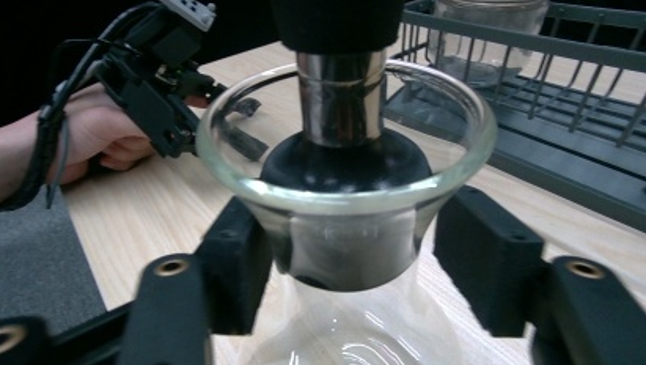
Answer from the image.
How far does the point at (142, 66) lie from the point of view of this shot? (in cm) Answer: 24.8 cm
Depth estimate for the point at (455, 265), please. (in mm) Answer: 90 mm
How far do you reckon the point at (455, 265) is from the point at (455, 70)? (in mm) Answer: 243 mm
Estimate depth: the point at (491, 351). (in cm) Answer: 16.6 cm
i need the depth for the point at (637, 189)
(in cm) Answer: 22.0 cm
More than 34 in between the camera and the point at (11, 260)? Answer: yep
